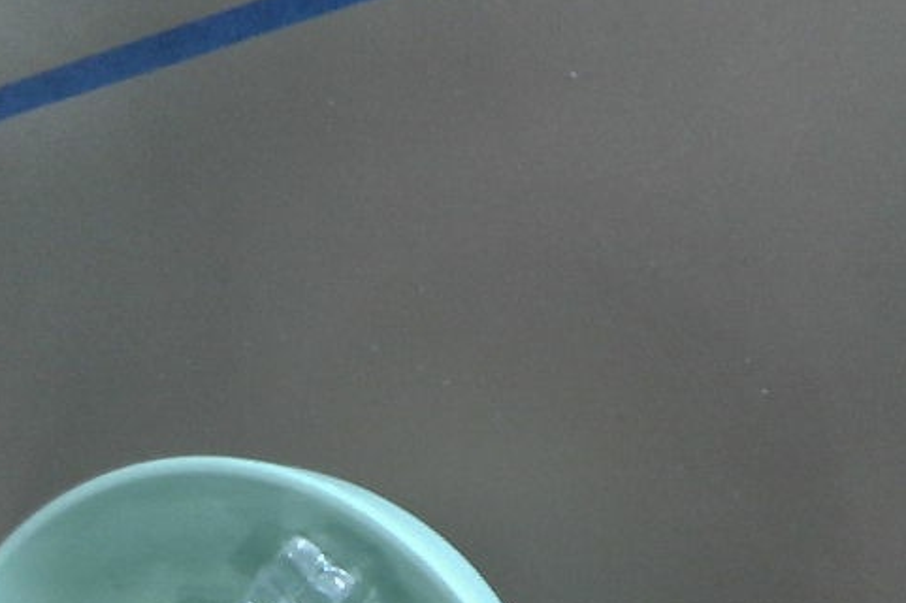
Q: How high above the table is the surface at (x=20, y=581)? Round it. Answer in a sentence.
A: Its height is 5 cm.
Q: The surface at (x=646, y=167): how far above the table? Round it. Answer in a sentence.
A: It's 0 cm up.
